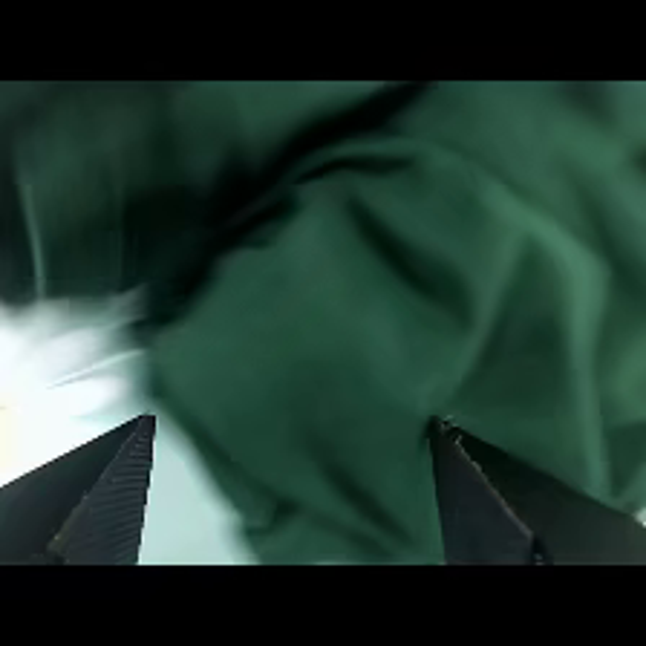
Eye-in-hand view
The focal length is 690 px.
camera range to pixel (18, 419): 9.9 inches
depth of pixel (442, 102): 10.4 inches
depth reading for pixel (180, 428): 10.5 inches
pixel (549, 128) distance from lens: 10.9 inches
